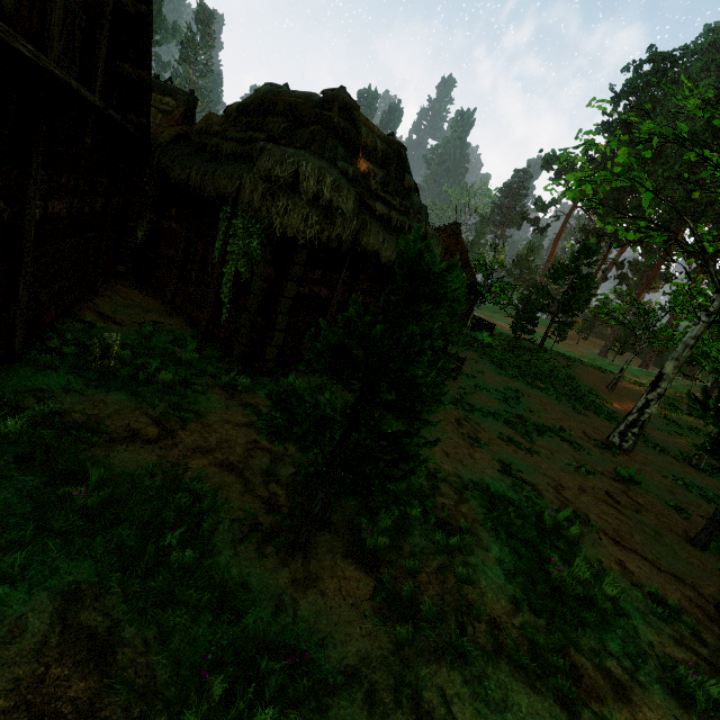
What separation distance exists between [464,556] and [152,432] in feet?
15.5

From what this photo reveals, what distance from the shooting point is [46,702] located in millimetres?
2361

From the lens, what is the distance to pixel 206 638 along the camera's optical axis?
9.94ft

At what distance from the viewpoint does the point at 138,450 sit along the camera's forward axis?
465cm

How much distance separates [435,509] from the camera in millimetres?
5953

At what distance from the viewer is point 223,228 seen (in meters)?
8.56

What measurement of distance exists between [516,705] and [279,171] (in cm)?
830

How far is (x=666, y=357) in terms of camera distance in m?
48.5

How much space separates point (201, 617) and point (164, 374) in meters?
3.82

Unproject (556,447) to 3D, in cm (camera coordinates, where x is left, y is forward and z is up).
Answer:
(-628, 1152, -279)

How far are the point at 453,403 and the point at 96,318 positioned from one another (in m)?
10.2

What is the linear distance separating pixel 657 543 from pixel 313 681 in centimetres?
848

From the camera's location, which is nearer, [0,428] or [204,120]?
[0,428]

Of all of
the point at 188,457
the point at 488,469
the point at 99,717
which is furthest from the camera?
the point at 488,469

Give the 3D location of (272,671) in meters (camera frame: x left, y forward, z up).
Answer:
(0.68, 2.81, -2.43)

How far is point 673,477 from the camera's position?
38.4ft

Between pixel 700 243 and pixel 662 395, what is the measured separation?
5057 mm

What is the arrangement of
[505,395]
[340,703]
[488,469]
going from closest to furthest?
[340,703] → [488,469] → [505,395]

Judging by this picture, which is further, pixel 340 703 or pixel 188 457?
pixel 188 457

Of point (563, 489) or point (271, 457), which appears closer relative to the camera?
point (271, 457)

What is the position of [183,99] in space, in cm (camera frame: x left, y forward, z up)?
(1019, 2083, 1507)

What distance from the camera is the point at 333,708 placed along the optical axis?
292 cm

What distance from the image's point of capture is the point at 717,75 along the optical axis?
4653 cm
